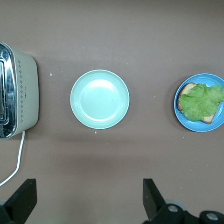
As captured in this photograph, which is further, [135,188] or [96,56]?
[135,188]

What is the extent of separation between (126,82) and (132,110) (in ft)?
0.332

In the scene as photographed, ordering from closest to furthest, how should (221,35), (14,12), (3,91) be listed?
(3,91) → (14,12) → (221,35)

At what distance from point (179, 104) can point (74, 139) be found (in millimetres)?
380

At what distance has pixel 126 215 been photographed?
0.682m

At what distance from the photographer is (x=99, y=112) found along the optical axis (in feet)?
2.054

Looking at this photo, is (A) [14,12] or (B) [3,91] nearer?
(B) [3,91]

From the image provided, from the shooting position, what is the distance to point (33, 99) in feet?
1.818

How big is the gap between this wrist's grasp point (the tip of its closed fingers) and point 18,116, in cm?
37.5

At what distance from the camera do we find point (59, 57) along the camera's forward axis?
1.990 ft

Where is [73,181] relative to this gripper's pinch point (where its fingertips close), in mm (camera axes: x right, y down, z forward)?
(-125, 194, 494)

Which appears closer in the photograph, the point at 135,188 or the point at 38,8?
the point at 38,8

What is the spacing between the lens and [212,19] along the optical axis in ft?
2.030

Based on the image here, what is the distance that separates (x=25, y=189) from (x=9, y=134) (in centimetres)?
38.2

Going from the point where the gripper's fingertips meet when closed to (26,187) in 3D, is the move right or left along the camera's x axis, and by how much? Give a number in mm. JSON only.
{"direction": "left", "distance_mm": 43}

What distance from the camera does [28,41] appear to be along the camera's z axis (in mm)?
596

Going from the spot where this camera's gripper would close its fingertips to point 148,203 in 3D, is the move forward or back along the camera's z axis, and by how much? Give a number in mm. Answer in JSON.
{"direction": "back", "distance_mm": 31}

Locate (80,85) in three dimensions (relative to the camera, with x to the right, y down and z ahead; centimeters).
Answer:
(-10.7, -8.9, 60.5)

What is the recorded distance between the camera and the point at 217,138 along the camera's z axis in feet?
2.178

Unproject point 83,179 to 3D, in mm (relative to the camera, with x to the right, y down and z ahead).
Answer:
(-105, 250, 658)

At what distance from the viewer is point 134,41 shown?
2.013ft

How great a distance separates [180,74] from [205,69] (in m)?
0.088

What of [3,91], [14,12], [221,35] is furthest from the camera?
[221,35]

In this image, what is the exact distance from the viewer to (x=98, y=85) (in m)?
0.615

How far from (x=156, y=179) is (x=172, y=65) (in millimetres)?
413

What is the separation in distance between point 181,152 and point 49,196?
1.689 ft

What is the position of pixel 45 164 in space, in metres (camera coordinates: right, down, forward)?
(-0.243, 0.192, 0.644)
